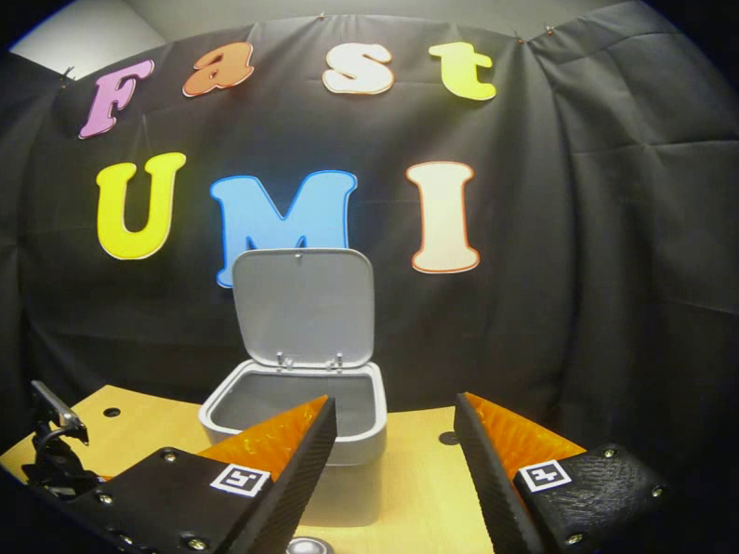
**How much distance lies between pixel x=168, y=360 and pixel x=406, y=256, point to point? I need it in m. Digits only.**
0.706

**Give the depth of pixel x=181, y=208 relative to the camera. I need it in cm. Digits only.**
60.7

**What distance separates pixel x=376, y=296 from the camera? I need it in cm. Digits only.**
68.6

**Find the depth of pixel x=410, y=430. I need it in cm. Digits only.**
62.6

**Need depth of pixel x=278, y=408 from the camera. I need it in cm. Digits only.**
42.4

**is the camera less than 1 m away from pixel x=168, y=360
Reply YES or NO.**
YES

